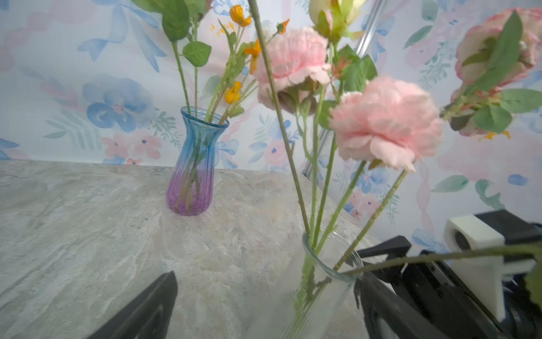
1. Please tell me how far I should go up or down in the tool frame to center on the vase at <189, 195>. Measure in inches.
The up/down move of the end effector in its own frame that lines it up with the vase at <189, 195> is 6.0 inches down.
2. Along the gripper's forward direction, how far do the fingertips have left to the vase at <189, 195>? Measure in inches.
Close to 12.4 inches.
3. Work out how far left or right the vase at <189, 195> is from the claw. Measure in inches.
6.9 inches to the left to line up with the vase at <189, 195>.
